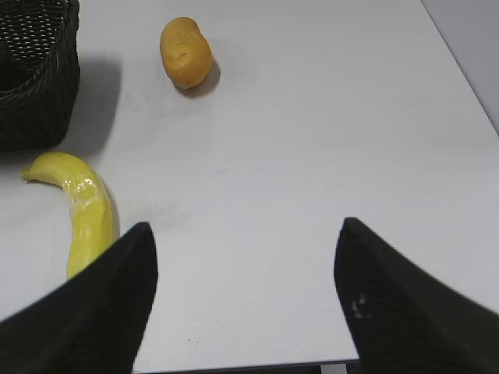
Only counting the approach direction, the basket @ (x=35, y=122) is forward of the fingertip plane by thirty-two centimetres.
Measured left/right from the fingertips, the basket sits twenty-three centimetres left.
